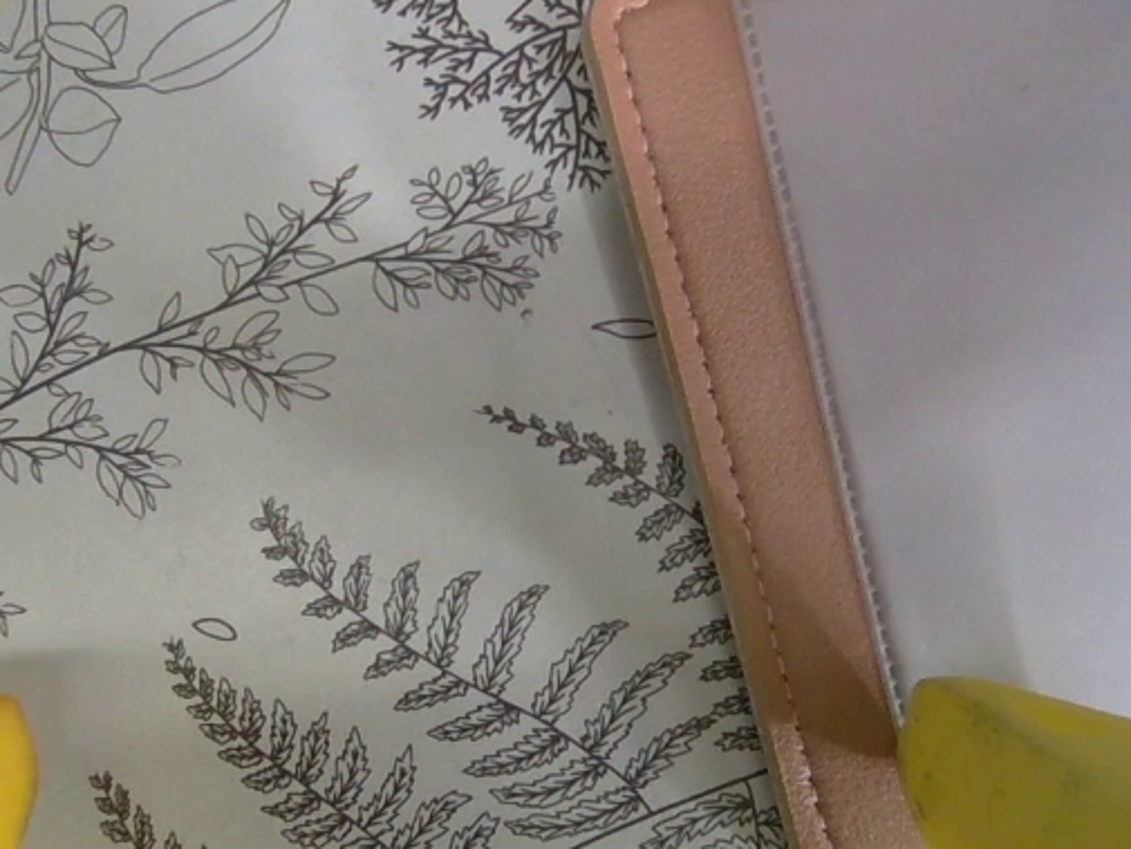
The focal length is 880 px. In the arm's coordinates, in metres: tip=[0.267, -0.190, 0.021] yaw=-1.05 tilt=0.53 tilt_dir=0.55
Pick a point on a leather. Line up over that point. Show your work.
Leather: pixel (668, 50)
Spot straight below the gripper: (466, 713)
Offset right in the image ≈ 0.024 m
Offset up in the image ≈ 0.075 m
Image right, in the arm's axes = (cos(yaw), sin(yaw)) = (cos(-1.05), sin(-1.05)) = (0.498, -0.867)
Image up, in the arm's axes = (-sin(yaw), cos(yaw)) = (0.867, 0.498)
Move = offset right × image right + offset up × image up = 0.024 × (0.498, -0.867) + 0.075 × (0.867, 0.498) = (0.077, 0.017) m
Target = tip + move = (0.267, -0.190) + (0.077, 0.017) = (0.344, -0.173) m
Length of the move = √(0.077² + 0.017²) = 0.079 m
Lined up before moving (within 0.02 m)? 0.079 ≥ 0.02, so no
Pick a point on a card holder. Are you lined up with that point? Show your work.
Card holder: pixel (881, 124)
Spot straight below the gripper: (466, 713)
Offset right in the image ≈ 0.049 m
Offset up in the image ≈ 0.068 m
Image right, in the arm's axes = (cos(yaw), sin(yaw)) = (cos(-1.05), sin(-1.05)) = (0.498, -0.867)
Image up, in the arm's axes = (-sin(yaw), cos(yaw)) = (0.867, 0.498)
Move = offset right × image right + offset up × image up = 0.049 × (0.498, -0.867) + 0.068 × (0.867, 0.498) = (0.083, -0.009) m
Target = tip + move = (0.267, -0.190) + (0.083, -0.009) = (0.350, -0.199) m
Length of the move = √(0.083² + (-0.009)²) = 0.083 m
Lined up (within 0.02 m)? 0.083 ≥ 0.02, so no
